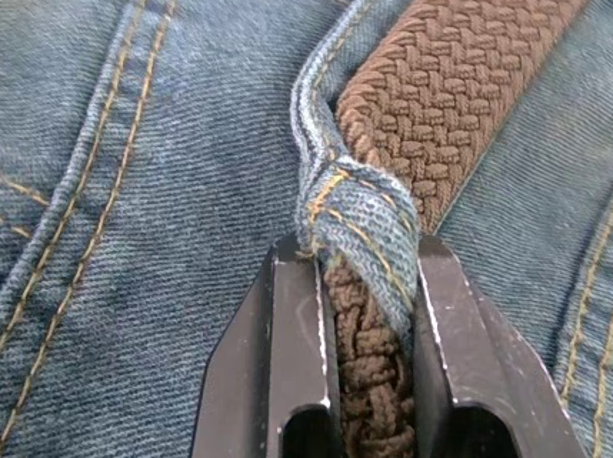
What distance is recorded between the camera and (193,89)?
109 mm

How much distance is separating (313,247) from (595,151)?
3.63 inches

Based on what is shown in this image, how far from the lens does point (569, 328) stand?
4.58 inches

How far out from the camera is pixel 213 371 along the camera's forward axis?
0.065 metres

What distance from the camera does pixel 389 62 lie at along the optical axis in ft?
0.363

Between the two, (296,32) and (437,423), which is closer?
(437,423)

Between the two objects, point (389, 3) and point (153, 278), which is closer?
point (153, 278)

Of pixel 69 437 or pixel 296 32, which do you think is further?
pixel 296 32

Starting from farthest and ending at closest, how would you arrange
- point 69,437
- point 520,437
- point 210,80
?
point 210,80 → point 69,437 → point 520,437

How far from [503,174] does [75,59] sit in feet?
0.298

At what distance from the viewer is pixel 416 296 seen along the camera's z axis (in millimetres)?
71

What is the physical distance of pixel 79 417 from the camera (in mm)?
89

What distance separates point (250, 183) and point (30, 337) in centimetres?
4.6

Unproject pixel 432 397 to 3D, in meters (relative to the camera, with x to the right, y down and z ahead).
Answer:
(0.014, 0.018, 0.063)

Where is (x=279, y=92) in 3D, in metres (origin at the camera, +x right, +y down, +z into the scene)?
(-0.006, -0.028, 0.113)

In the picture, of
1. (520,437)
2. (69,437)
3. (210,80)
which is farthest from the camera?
(210,80)

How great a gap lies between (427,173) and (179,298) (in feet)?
0.162

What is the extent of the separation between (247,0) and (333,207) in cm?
6.5

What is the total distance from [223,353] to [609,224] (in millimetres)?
102

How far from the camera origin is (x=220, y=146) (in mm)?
107

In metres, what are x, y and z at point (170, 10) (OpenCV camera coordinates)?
(-0.028, -0.045, 0.114)

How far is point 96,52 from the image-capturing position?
4.19 inches

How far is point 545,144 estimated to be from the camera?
12.9cm
